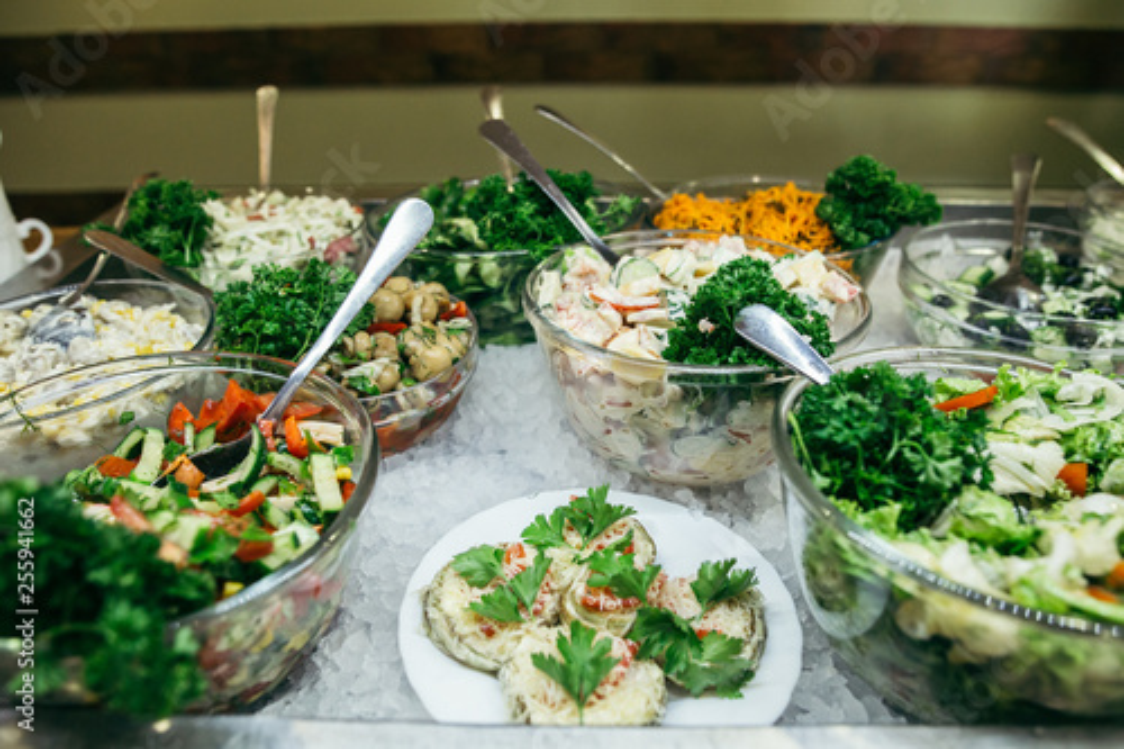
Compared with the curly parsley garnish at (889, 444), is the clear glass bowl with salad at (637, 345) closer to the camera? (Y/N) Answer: N
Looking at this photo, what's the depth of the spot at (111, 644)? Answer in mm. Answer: 472 mm
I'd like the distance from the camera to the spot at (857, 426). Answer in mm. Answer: 589 mm
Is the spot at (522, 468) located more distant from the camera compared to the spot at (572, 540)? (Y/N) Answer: Y
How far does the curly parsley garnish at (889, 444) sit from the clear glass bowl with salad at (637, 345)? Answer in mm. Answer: 205 mm
